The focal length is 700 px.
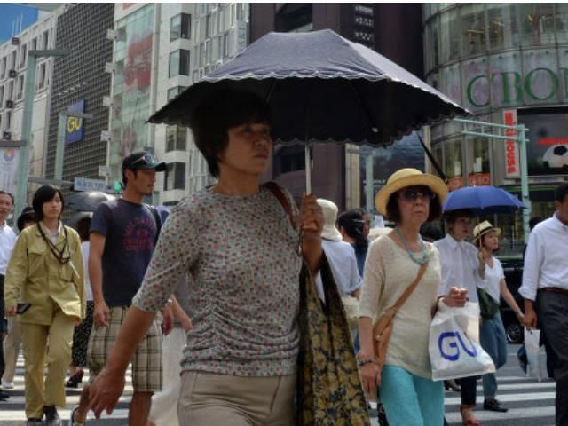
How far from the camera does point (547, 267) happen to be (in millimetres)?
5121

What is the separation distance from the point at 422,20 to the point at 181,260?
42111 mm

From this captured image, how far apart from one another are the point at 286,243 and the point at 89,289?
5757 mm

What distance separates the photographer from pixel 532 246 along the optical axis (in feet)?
17.2

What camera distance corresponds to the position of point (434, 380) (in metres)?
3.47

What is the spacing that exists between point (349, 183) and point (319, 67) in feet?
127

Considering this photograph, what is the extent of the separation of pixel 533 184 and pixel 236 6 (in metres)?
32.2

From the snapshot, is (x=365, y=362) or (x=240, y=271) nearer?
(x=240, y=271)

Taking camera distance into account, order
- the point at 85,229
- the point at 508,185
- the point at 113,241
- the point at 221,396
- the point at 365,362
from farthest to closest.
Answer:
the point at 508,185
the point at 85,229
the point at 113,241
the point at 365,362
the point at 221,396

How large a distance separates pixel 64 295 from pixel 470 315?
9.99 feet

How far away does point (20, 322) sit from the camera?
520 cm

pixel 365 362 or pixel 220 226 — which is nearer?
pixel 220 226

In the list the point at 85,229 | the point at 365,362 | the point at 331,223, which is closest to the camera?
the point at 365,362

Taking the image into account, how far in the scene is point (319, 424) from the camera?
2.14m

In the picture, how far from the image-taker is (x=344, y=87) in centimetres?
315

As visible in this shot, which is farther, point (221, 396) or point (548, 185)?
point (548, 185)

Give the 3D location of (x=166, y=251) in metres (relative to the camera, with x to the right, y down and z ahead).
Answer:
(-0.37, 0.12, 2.20)

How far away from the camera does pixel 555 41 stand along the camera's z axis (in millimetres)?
33812

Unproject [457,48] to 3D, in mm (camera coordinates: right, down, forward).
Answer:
(8875, -8421, 36000)

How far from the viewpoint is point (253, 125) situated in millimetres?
2365

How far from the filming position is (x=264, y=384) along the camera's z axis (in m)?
2.14

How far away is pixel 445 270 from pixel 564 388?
1.30 metres

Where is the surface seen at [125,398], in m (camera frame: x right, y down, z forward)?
(-1.59, 1.86, 7.04)
